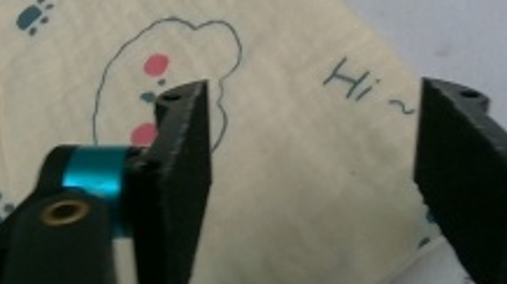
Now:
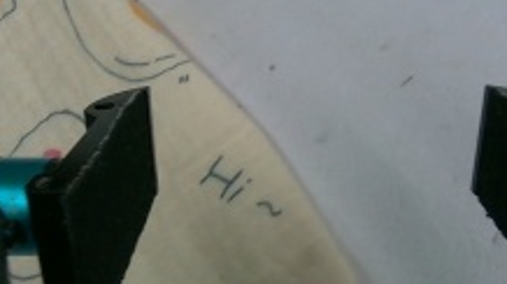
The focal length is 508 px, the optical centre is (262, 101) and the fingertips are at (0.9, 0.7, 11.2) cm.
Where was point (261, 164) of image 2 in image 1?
[388, 66]
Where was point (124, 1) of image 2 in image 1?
out of view
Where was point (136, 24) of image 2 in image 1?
out of view
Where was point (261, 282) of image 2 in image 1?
[403, 173]
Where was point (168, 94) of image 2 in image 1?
out of view
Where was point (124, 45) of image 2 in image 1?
out of view
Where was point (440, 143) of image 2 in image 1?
out of view
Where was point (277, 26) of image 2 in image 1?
out of view
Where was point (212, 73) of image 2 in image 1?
out of view
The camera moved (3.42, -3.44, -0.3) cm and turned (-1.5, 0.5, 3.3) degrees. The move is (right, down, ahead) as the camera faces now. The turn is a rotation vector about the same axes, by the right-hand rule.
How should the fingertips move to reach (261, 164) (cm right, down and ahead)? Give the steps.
Match in image 1: (388, 66)
Lens distortion: small
Without the rotation = (388, 66) rotated by (1.5, -0.5, -3.3) degrees = (381, 46)
Shift in x = 381 - 261 = 120 px
Pixels from centre = 381 - 262 = 119 px
Depth = (focal length * move right - pixels from centre * move ahead) / shift = (508 * 3.42 - 119 * (-0.3)) / 120 = (1737.36 - (-35.7)) / 120 = 1773.06 / 120 = 14.8 cm
Right of the camera = (x - centre x) * depth / focal length = (261 - 262) * 14.8 / 508 = 0.0 cm
Down from the camera = (y - centre y) * depth / focal length = (164 - 101) * 14.8 / 508 = 1.8 cm
From the fingertips = (right, down, depth) - fingertips = (0.0, 1.8, 14.8) - (0.9, 0.7, 11.2) = (-0.9, 1.1, 3.6) cm
If I closed now, would that point be between the fingertips? no
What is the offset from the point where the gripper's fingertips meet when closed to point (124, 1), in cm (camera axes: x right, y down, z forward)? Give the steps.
Match in image 1: out of view, so can't triangulate
Estimated depth ≈ 18.6 cm
Right of the camera = (x - centre x) * depth / focal length = (124 - 262) * 18.6 / 508 = -5.1 cm
Down from the camera = (y - centre y) * depth / focal length = (1 - 101) * 18.6 / 508 = -3.7 cm
From the fingertips = (right, down, depth) - fingertips = (-5.1, -3.7, 18.6) - (0.9, 0.7, 11.2) = (-6.0, -4.4, 7.4) cm
If I closed now, would that point be between the fingertips? no
